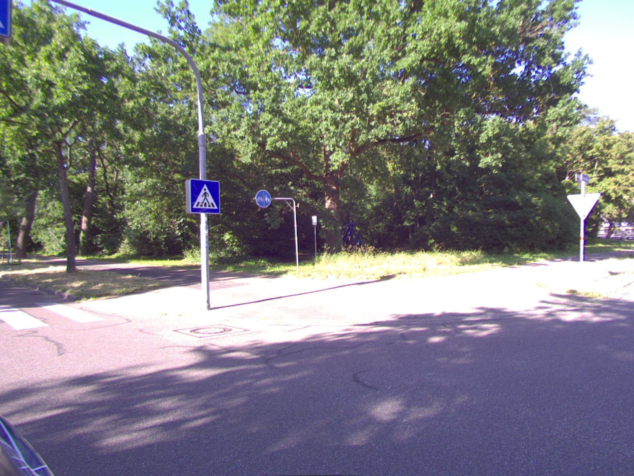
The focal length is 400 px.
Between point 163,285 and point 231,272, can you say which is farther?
point 231,272

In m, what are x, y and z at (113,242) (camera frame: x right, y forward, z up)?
(-17.87, 34.92, -0.43)

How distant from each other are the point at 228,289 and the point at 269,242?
11.1 m

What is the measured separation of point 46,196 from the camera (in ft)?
124

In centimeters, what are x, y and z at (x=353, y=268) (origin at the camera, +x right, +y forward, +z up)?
(161, 1718, -130)

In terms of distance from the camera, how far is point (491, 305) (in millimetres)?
9145

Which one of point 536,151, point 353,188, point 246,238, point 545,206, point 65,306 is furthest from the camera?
point 545,206

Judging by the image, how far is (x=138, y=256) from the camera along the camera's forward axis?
92.7 feet

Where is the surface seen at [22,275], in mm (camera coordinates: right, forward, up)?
(-13542, 18306, -1690)

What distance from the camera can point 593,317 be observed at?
748 cm

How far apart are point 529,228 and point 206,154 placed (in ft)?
69.5

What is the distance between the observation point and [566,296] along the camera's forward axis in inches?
402

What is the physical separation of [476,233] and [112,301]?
22.7m

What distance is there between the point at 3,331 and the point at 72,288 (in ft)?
20.8

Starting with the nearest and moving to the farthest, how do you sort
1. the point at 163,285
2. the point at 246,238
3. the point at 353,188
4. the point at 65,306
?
1. the point at 65,306
2. the point at 163,285
3. the point at 246,238
4. the point at 353,188

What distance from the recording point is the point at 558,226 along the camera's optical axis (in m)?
26.1

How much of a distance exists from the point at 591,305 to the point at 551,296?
96cm

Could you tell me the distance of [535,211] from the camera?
90.1 ft

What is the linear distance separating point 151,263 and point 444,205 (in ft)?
74.5

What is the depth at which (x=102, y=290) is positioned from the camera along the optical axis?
12155 millimetres

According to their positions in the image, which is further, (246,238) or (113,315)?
(246,238)

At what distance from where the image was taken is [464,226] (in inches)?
1066

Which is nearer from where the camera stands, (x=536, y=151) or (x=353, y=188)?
(x=536, y=151)
